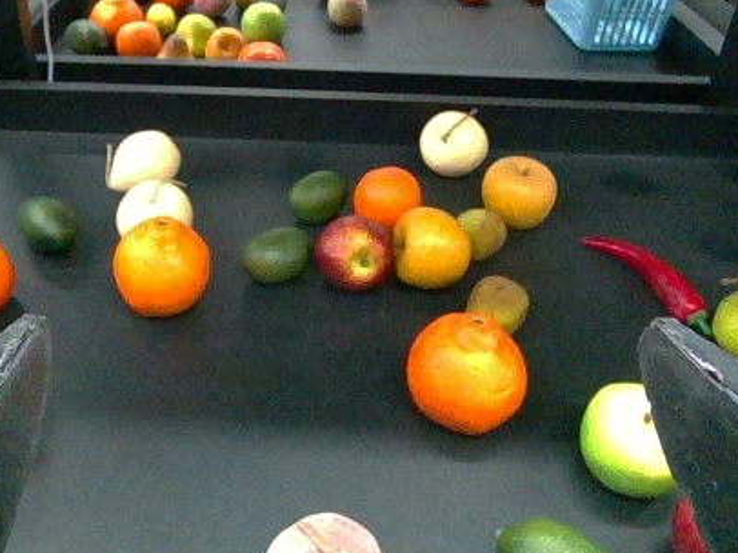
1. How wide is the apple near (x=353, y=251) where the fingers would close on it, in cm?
8.1 cm
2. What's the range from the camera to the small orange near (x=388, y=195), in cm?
81.7 cm
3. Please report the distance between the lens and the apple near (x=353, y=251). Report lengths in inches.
29.2 in
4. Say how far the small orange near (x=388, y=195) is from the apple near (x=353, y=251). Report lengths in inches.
4.1 in
